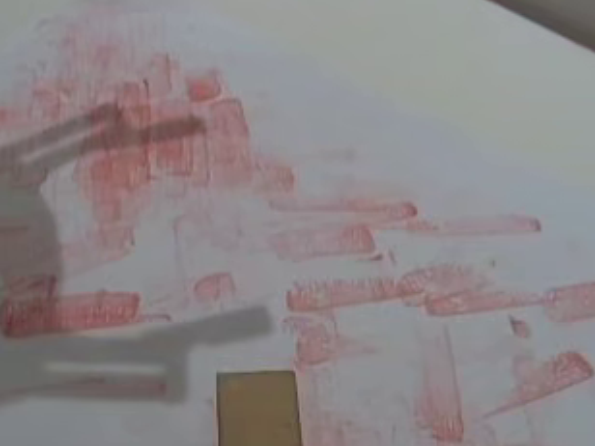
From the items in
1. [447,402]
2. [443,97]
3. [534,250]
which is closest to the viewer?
[447,402]

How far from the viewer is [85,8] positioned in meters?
0.307

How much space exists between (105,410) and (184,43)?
0.149m

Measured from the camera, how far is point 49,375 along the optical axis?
0.210 meters

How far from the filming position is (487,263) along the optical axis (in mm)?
228

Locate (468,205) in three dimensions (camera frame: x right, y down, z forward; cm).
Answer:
(5.2, -0.5, 24.1)

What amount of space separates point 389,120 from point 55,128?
117mm

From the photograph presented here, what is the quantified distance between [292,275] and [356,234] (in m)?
0.024

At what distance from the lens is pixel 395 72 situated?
276 mm

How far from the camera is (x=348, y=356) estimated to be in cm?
21.2

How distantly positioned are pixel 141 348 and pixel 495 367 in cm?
9.9

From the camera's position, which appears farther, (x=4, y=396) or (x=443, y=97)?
(x=443, y=97)

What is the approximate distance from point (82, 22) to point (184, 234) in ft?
0.377

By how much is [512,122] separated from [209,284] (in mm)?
114

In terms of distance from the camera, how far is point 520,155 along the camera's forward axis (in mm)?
251

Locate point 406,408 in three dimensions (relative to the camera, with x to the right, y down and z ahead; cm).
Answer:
(2.9, 5.0, 20.3)

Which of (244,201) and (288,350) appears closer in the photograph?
(288,350)

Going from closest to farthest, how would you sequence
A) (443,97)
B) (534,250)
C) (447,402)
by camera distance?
(447,402) < (534,250) < (443,97)

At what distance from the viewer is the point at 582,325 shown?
0.705ft

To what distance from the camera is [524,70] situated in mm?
274

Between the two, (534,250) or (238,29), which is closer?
(534,250)

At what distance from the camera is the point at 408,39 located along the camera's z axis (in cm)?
28.6

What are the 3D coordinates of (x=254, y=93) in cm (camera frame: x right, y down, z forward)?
(-1.6, -4.5, 27.5)
